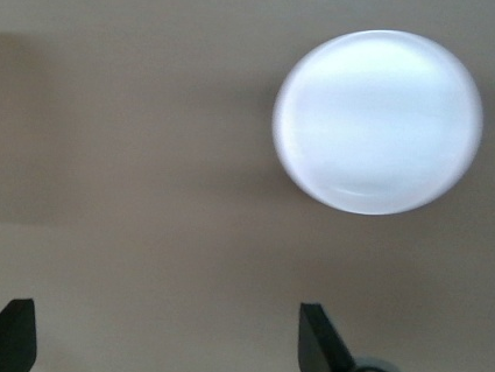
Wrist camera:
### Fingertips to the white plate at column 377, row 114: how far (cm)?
Approx. 35.5cm.

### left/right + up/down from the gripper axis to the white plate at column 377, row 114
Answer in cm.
Right 19.0cm, up 6.0cm.

